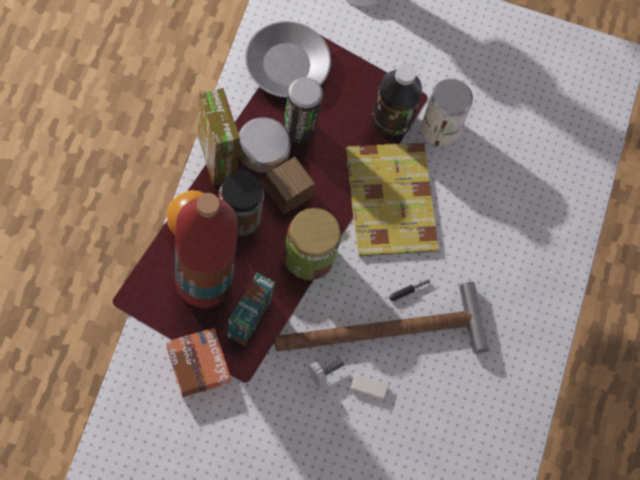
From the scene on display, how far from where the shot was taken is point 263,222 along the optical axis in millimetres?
2383

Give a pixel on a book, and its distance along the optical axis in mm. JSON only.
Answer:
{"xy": [391, 199], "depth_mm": 2408}

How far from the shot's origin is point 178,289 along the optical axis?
2.32 meters

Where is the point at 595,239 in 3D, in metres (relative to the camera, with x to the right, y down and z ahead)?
(0.445, -0.001, 2.425)

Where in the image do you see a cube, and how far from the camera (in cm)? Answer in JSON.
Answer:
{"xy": [289, 185], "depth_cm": 235.1}

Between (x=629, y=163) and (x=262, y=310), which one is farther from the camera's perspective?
(x=629, y=163)

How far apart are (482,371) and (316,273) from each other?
0.979 ft

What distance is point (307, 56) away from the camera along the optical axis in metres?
2.50

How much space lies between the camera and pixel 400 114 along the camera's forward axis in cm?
237.4

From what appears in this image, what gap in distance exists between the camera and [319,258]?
2269 millimetres

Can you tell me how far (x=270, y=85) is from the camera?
2460 mm

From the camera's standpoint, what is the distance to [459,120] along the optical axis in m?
2.37

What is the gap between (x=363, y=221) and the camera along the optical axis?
238.9 cm

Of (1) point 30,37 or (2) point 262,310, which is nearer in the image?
(2) point 262,310

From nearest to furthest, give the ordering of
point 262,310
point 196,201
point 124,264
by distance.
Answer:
point 196,201
point 262,310
point 124,264

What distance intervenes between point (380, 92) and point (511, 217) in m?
0.30

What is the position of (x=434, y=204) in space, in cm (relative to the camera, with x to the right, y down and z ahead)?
(18.5, -5.7, 242.3)

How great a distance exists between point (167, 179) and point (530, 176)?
101.5 cm

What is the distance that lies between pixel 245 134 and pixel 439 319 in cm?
42.7
